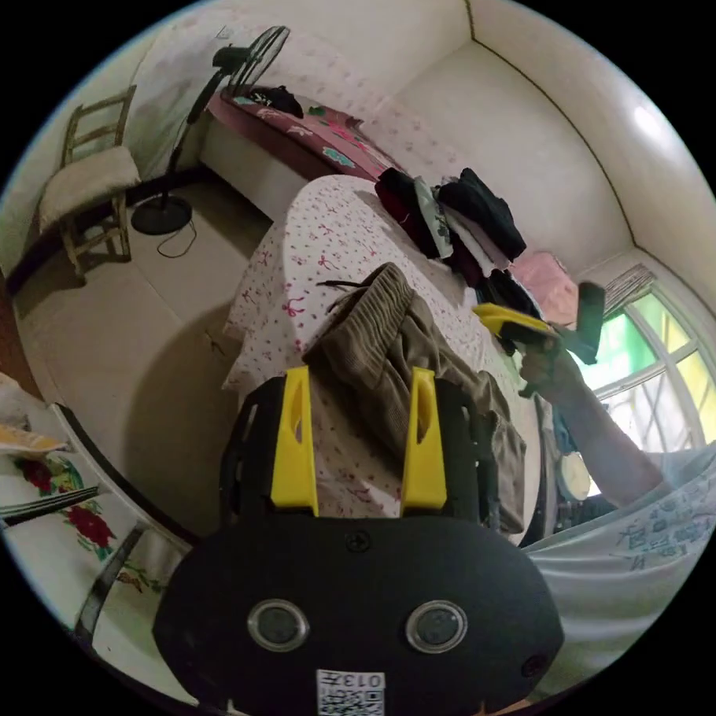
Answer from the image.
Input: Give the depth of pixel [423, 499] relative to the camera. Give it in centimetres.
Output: Around 5.9 cm.
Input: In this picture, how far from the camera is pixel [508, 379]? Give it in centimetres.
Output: It's roughly 63.5 cm from the lens.
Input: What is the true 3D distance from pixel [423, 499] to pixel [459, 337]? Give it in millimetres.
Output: Somewhere around 466 mm.
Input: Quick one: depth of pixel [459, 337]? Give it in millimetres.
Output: Depth: 467 mm.
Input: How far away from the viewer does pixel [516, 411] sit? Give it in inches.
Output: About 23.2 in from the camera.
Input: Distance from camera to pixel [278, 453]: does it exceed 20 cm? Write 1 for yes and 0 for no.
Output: 0
